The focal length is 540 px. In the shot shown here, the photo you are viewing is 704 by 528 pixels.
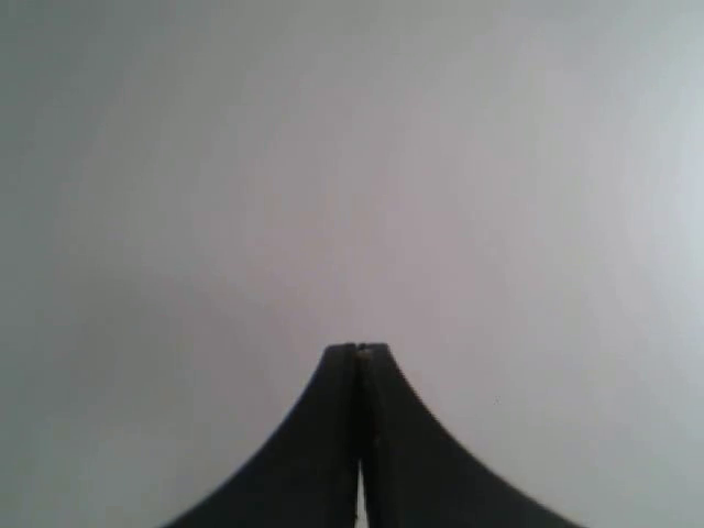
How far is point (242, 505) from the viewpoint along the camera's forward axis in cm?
6.2

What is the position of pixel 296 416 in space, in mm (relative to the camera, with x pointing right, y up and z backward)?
(-8, -28, -86)

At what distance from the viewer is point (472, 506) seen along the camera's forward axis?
0.201 ft

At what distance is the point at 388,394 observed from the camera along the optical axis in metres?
0.092

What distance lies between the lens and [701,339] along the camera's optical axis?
34.0 centimetres

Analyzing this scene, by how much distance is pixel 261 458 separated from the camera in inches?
2.93

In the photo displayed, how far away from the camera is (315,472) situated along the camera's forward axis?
7.0cm

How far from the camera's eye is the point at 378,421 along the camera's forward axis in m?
0.084

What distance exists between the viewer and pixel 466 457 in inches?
2.92

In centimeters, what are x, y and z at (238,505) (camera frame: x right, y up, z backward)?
(-1.3, -3.0, -6.2)

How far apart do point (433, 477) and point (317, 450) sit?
17 mm

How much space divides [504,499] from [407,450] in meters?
0.016

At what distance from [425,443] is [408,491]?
1.3 centimetres

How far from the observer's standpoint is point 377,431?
0.081 metres

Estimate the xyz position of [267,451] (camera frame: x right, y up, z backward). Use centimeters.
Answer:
(-1.1, -3.0, -7.6)
